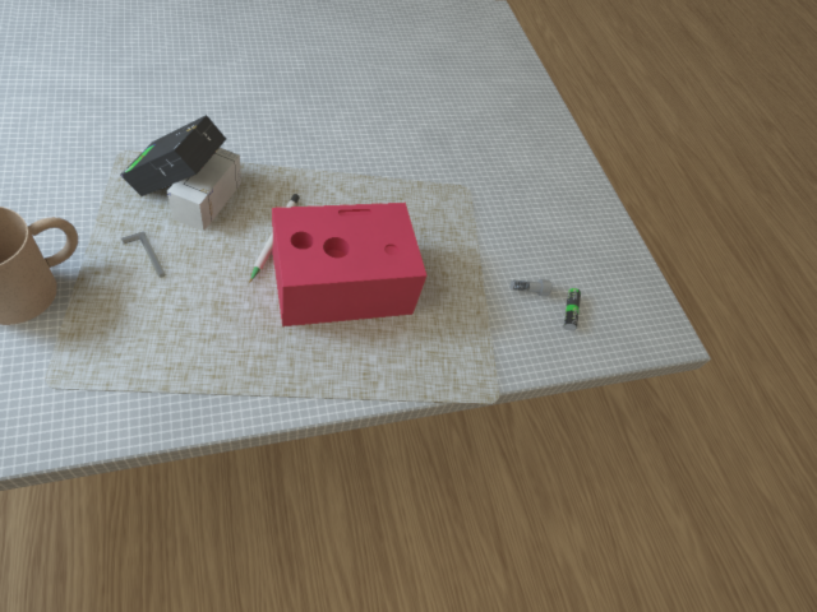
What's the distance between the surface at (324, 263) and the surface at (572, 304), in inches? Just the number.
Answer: 11
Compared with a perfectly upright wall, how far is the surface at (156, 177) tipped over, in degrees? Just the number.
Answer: 0
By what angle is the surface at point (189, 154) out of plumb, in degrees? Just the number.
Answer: 44
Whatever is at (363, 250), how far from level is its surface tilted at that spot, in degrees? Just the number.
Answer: 0
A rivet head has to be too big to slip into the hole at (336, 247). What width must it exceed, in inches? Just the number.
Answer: 1
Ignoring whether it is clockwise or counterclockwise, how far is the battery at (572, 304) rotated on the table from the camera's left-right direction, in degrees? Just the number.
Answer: 75
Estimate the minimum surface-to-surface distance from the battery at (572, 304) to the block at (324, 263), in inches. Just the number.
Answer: 7
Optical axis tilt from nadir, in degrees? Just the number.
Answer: 35
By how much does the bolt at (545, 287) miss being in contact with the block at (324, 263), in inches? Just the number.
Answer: 5
